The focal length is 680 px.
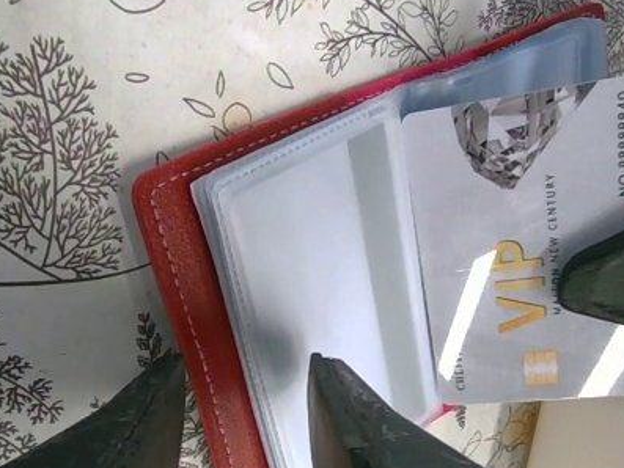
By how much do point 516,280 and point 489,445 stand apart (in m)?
0.084

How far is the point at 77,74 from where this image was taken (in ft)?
0.405

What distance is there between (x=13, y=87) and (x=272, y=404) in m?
0.088

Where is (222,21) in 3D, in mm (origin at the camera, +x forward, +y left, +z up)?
(140, 19, 43)

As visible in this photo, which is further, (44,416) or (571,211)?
(571,211)

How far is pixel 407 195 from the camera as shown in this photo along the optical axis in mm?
172

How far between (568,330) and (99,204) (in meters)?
0.122

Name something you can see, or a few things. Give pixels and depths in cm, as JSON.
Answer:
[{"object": "light blue plastic VIP card", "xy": [528, 258], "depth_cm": 17.4}]

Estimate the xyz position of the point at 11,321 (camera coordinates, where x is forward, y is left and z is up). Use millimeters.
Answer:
(124, 57, -17)

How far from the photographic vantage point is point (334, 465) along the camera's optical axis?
99mm

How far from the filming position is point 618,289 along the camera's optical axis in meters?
0.167

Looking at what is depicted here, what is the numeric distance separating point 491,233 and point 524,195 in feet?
0.040

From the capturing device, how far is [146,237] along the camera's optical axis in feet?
0.433

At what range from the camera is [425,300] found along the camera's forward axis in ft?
0.603

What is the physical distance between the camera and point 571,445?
22.9 cm

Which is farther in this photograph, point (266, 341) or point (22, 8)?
point (266, 341)

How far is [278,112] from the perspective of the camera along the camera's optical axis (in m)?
0.153

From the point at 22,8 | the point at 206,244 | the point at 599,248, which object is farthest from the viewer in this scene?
the point at 599,248
